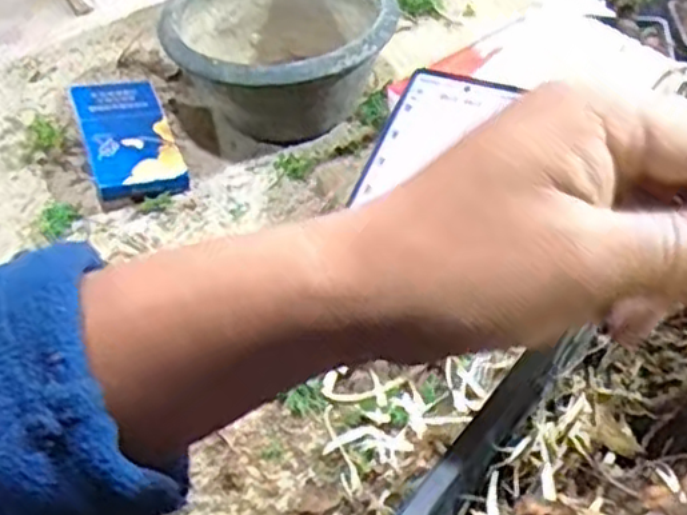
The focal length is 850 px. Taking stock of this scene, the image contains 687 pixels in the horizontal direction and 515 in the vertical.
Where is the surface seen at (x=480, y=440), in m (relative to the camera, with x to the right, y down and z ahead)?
(0.045, 0.060, 0.274)

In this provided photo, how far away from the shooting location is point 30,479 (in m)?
0.232

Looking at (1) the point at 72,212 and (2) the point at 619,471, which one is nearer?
(2) the point at 619,471

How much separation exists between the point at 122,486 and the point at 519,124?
0.150m

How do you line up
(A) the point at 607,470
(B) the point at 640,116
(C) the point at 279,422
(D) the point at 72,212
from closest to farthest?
1. (B) the point at 640,116
2. (A) the point at 607,470
3. (C) the point at 279,422
4. (D) the point at 72,212

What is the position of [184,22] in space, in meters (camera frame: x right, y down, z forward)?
(-0.105, -0.157, 0.567)

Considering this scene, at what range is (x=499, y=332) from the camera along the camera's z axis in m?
0.230

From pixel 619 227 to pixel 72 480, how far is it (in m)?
0.163

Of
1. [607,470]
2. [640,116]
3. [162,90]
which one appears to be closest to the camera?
[640,116]

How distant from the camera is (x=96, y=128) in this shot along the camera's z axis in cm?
54.7

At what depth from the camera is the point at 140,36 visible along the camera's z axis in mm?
633

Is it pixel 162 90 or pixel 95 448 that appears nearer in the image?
pixel 95 448

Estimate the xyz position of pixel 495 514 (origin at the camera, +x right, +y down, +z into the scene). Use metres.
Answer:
(0.048, 0.081, 0.264)

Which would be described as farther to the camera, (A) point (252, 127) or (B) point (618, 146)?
(A) point (252, 127)

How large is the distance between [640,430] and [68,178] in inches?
15.58

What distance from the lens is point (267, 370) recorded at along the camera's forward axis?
25.6cm

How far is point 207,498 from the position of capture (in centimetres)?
40.1

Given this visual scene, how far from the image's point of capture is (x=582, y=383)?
0.300 m

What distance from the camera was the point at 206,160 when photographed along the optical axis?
0.562 meters

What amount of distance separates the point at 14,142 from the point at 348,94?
0.735ft

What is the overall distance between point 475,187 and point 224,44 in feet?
1.358

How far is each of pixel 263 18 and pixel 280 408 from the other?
12.05 inches

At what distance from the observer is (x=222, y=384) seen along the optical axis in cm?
25.2
